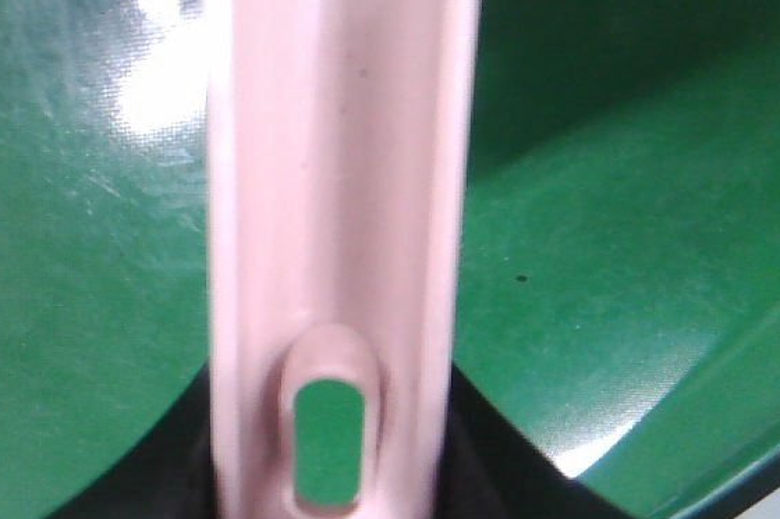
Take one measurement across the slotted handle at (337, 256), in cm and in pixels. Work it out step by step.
Actual span ≈ 3.5 cm
Opposite edges: (211, 256), (457, 256)
Apparent span = 457 - 211 = 246 px
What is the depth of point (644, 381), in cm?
20.1
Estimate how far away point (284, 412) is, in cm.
10.2
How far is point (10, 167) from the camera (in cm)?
18.0
